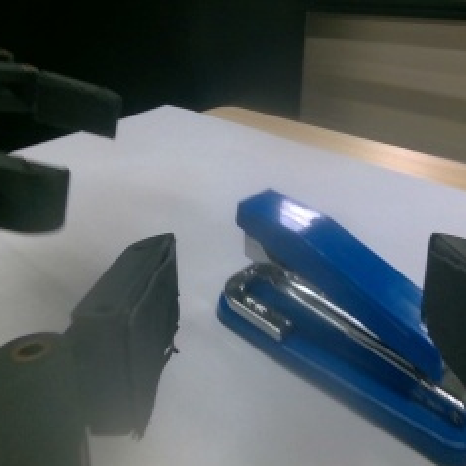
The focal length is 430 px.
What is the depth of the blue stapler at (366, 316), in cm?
18.3
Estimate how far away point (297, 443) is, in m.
0.164
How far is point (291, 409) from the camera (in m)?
0.177
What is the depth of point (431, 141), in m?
1.399
